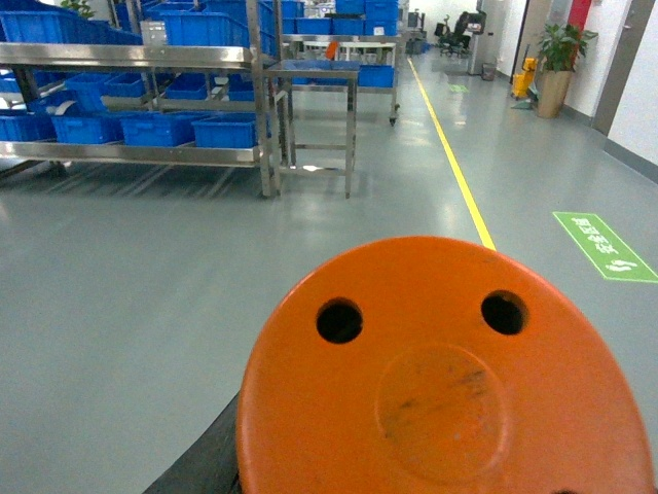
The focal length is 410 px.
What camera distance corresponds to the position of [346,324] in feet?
0.29

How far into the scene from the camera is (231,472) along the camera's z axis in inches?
2.83

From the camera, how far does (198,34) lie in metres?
2.12

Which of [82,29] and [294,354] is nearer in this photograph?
[294,354]

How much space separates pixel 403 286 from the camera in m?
0.08

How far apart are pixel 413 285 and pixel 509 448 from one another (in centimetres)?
3.3

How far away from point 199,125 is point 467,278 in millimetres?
2570

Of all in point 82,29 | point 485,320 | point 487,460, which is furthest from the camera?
point 82,29

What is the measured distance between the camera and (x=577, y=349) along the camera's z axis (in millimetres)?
74

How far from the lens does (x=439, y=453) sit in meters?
0.07

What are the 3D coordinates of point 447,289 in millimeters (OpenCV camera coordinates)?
(23, 7, 83)

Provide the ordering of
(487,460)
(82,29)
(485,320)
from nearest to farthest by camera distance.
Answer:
(487,460) < (485,320) < (82,29)

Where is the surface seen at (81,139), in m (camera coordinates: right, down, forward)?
(-1.579, -0.733, 2.555)

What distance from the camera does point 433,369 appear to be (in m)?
0.07

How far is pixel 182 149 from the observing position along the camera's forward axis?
243.7 centimetres

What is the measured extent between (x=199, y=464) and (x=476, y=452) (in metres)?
0.05

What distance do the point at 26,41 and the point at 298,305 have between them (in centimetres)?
293.3

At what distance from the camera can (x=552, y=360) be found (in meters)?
0.07

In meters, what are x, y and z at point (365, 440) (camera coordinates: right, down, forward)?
(0.005, 0.031, 0.069)

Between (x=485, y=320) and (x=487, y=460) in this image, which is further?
(x=485, y=320)

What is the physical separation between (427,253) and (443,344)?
0.02m
